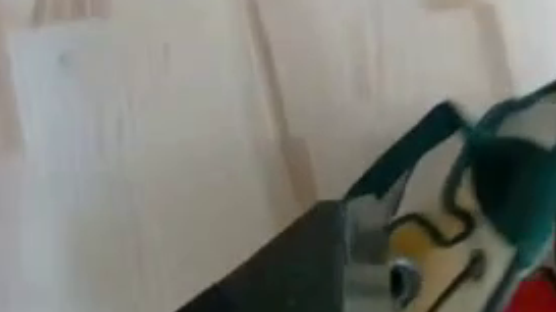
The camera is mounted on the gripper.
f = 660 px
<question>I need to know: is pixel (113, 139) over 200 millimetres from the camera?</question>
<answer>yes</answer>
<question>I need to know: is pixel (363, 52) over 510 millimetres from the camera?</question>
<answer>no</answer>
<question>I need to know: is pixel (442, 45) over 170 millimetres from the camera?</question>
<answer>yes</answer>
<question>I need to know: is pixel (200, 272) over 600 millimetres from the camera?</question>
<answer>no</answer>
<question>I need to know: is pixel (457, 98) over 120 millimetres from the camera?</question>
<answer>yes</answer>
